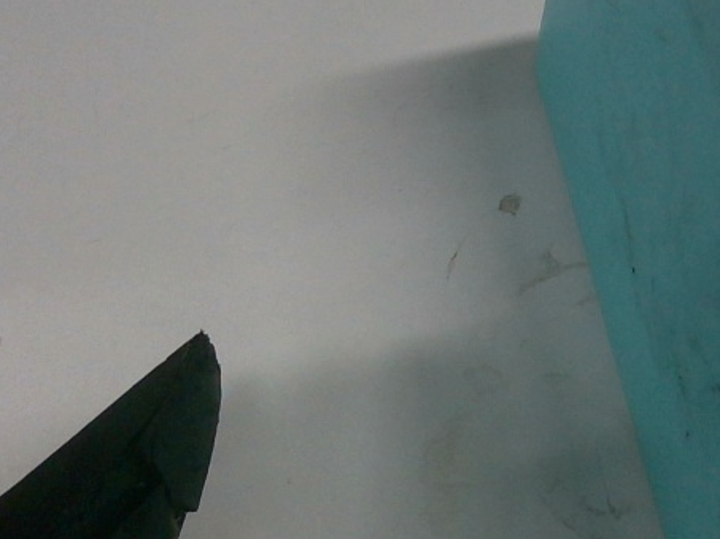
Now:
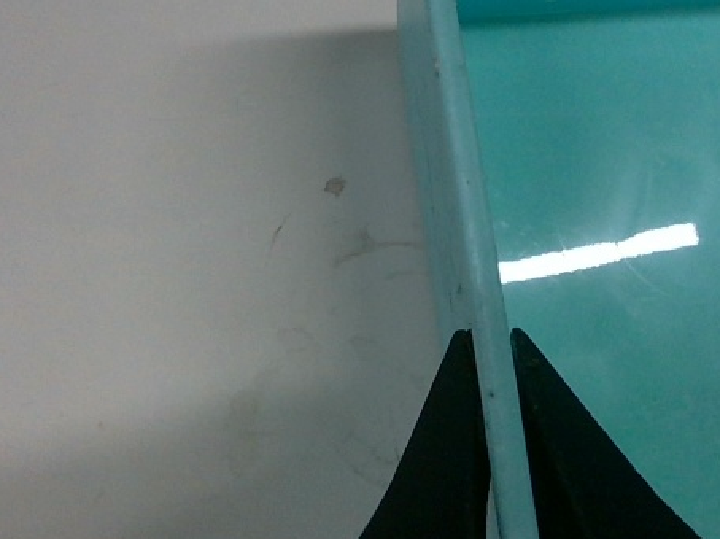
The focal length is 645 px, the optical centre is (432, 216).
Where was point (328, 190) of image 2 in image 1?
[503, 209]
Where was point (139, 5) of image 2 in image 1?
[280, 20]
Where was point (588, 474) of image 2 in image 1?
on the gripper
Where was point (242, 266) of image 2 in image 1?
[419, 299]
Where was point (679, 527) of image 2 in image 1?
on the gripper
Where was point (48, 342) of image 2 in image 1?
[228, 393]
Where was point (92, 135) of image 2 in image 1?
[249, 166]
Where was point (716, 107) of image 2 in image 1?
out of view
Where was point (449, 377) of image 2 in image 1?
on the gripper
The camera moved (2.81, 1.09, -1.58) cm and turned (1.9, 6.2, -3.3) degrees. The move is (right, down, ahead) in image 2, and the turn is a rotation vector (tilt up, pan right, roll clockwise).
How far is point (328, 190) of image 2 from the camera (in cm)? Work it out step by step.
In image 1: (503, 209)
Lens distortion: small
Without the rotation = (503, 209) rotated by (-1.9, -6.2, 3.3) degrees = (433, 232)
Parallax in x = 433 - 328 = 105 px
Pixels from centre = 433 - 432 = 1 px
Depth = (focal length · move right - pixels from centre · move ahead) / parallax = (645 · 2.81 - 1 · (-1.58)) / 105 = (1812.45 - (-1.58)) / 105 = 1814.03 / 105 = 17.3 cm
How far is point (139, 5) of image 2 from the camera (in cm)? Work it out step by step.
In image 1: (280, 20)
Lens distortion: small
Without the rotation = (280, 20) rotated by (-1.9, -6.2, 3.3) degrees = (217, 27)
Parallax in x = 217 - 139 = 78 px
Pixels from centre = 217 - 432 = -215 px
Depth = (focal length · move right - pixels from centre · move ahead) / parallax = (645 · 2.81 - (-215) · (-1.58)) / 78 = (1812.45 - 339.7) / 78 = 1472.75 / 78 = 18.9 cm
